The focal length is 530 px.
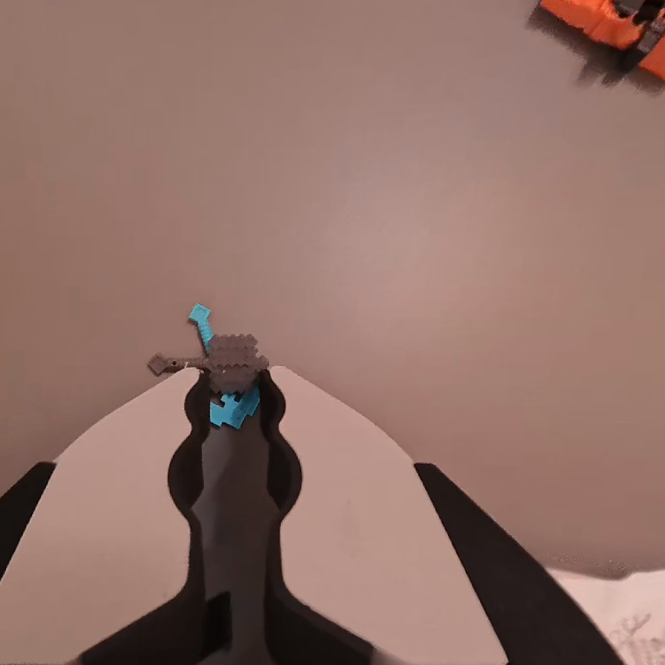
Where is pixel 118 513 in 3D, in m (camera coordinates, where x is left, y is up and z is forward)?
(0.034, -0.029, 0.076)

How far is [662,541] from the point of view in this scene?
0.520 feet

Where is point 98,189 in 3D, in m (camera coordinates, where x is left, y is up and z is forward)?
(0.067, 0.040, 0.146)

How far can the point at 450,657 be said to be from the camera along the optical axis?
6.3 centimetres

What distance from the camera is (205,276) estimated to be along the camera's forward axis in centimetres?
14.8

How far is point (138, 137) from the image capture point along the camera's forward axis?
0.496ft

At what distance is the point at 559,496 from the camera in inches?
6.12

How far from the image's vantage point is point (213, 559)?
0.134 m

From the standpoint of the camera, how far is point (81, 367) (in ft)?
0.447

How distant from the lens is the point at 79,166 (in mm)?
146

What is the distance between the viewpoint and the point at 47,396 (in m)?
0.133
